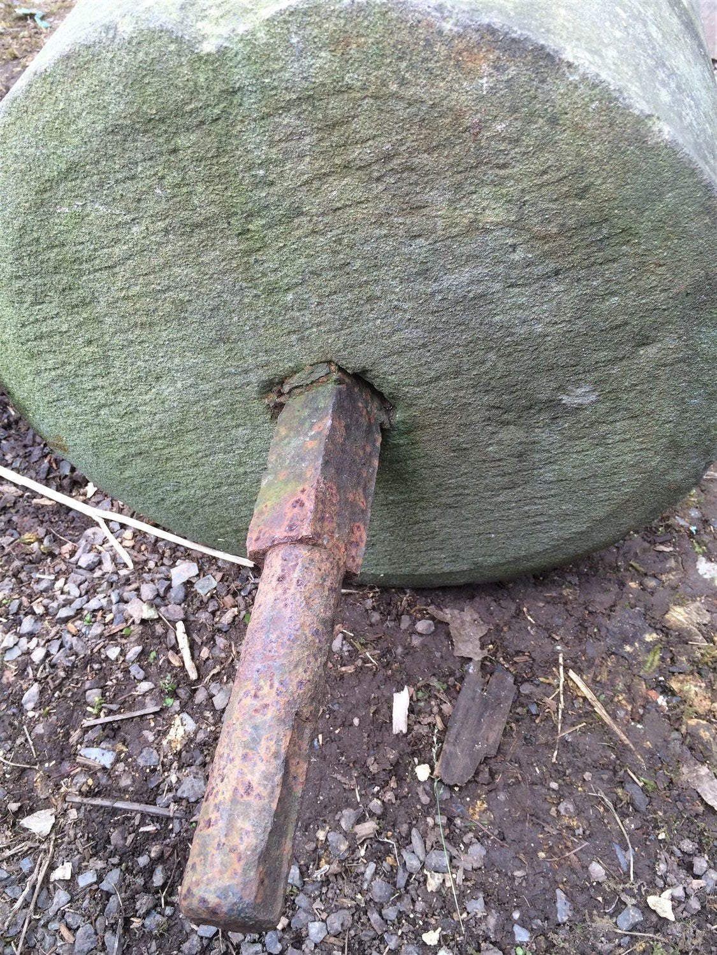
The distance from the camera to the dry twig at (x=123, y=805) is 510 mm.
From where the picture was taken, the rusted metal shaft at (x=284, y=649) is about 381 mm away.
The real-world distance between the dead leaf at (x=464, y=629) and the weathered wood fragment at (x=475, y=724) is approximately 64 mm.
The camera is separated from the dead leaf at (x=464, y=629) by 584 mm.
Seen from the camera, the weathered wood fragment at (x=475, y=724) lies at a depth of 541 mm.
